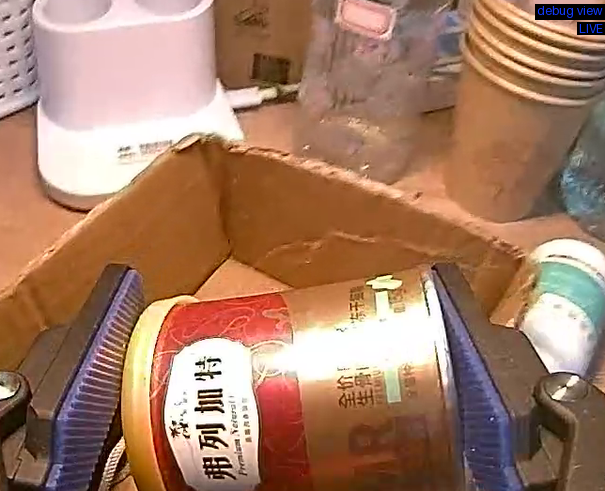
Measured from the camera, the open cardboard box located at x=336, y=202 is 199 mm away.
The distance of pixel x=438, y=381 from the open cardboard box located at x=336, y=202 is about 111 mm.
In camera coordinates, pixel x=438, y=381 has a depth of 95 mm.
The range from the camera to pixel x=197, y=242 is 222 mm.
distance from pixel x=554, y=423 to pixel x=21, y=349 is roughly 145 mm
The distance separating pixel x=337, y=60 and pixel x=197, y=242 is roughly 95 mm.
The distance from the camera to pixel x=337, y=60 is 233 mm.
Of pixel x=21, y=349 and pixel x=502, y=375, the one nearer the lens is pixel x=502, y=375.
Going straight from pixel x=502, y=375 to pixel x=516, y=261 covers 94 mm.
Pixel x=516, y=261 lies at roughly 173 mm from the camera.
